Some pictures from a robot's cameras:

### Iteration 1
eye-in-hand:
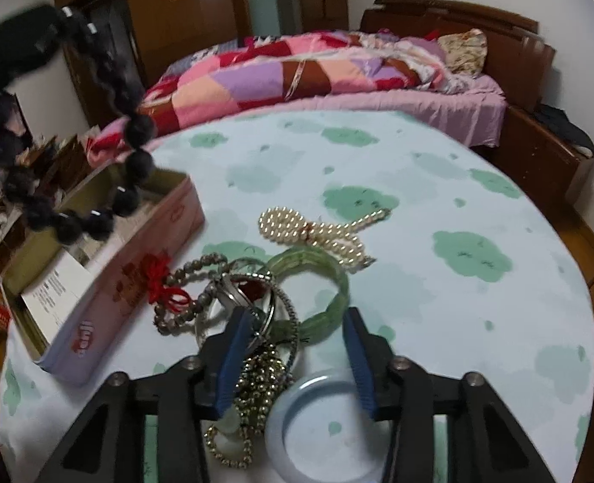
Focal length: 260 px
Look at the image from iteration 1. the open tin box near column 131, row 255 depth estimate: 0.16 m
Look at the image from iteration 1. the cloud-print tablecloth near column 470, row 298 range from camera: 0.15 m

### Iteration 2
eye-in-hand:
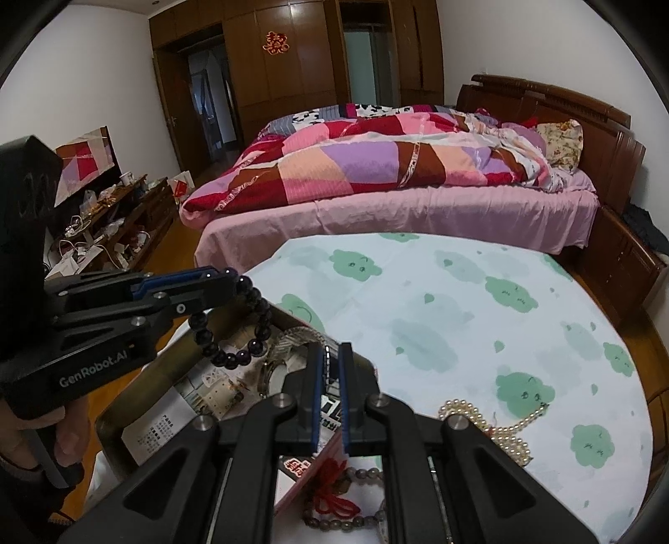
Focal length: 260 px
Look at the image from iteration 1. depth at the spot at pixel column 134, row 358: 0.14 m
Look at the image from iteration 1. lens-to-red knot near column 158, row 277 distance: 0.17 m
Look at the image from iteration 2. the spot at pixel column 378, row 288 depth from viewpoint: 0.27 m
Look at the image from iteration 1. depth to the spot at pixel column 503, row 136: 1.00 m
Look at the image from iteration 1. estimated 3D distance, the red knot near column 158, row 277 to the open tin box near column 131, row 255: 0.03 m
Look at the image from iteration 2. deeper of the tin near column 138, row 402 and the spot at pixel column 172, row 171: the spot at pixel column 172, row 171
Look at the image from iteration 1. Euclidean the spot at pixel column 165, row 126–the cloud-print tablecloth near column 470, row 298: 0.90 m
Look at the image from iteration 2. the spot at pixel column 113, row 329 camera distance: 0.07 m
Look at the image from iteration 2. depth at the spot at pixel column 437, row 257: 0.29 m
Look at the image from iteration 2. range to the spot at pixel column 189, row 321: 0.14 m
